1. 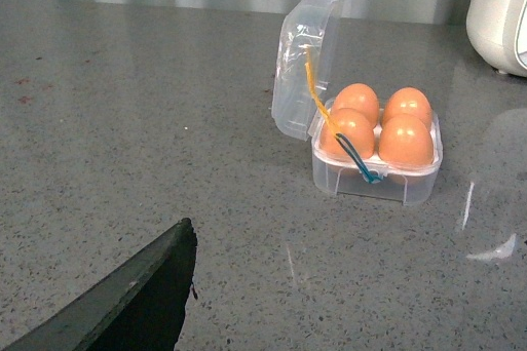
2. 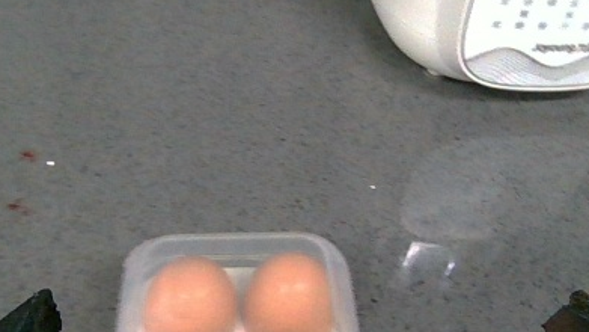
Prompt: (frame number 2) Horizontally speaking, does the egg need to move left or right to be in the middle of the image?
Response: right

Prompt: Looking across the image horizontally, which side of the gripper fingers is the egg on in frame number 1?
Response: right

